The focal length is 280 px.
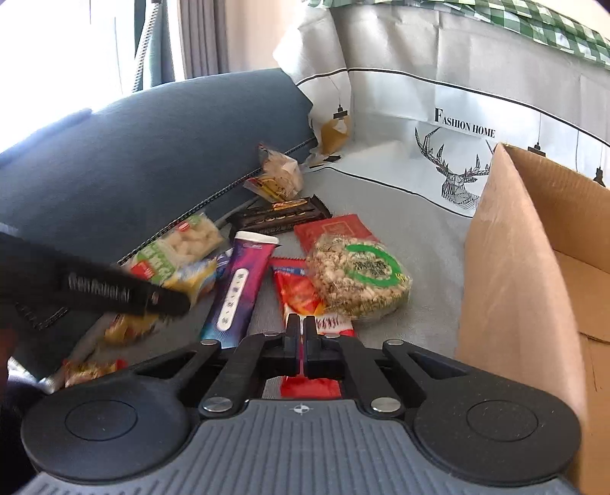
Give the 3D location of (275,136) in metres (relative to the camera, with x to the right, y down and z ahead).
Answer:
(-0.039, -0.177, 0.396)

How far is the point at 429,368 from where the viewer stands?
0.076 meters

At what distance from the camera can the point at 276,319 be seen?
0.227 m

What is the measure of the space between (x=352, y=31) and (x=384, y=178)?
13.03 inches

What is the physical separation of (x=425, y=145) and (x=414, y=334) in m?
0.405

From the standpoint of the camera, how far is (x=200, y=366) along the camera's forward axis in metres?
0.074

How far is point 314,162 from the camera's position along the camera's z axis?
498 mm

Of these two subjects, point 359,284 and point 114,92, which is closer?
point 359,284

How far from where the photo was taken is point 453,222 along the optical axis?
340 millimetres

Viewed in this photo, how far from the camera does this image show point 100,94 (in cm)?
68.3

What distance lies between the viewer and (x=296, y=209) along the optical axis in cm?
32.9

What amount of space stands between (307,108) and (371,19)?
0.254 meters

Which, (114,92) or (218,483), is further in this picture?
(114,92)

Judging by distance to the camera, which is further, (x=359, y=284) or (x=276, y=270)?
(x=276, y=270)

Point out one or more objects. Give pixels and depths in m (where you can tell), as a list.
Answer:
- red snack packet (300, 293): 0.230 m
- dark chocolate bar (278, 218): 0.316 m
- green ring (357, 277)
- green-labelled puffed snack bag (179, 248): 0.253 m
- open cardboard box (534, 267): 0.103 m
- deer-print cover (458, 163): 0.461 m

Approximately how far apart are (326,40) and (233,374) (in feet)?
1.888

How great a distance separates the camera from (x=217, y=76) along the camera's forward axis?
1.118 ft

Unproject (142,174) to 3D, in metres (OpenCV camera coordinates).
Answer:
(-0.144, -0.073, 0.221)
